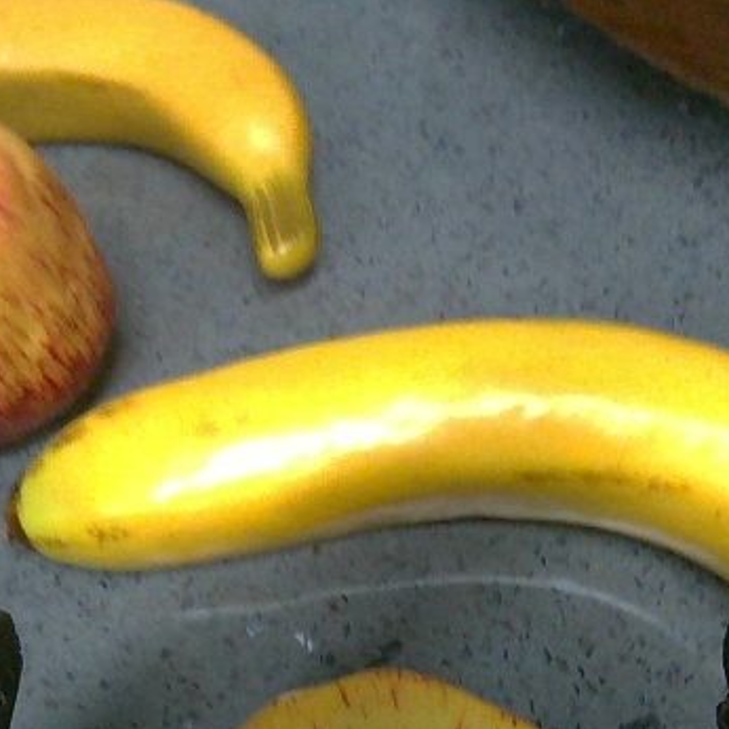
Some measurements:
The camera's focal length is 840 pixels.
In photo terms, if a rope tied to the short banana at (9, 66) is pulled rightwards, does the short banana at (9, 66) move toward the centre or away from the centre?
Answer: Toward the centre.
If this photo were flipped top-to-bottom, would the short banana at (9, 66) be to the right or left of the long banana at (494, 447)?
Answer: Left.
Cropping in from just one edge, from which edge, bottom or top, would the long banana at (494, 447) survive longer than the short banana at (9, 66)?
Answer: Top.
